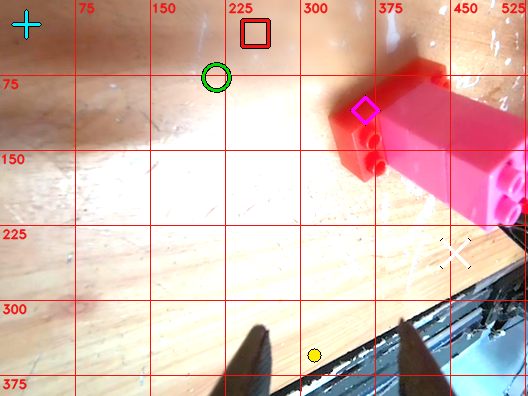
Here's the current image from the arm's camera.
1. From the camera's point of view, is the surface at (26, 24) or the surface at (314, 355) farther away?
surface at (314, 355)
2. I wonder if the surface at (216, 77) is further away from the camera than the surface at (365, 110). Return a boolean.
false
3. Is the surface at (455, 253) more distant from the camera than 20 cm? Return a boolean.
true
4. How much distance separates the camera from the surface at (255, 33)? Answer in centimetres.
12.2
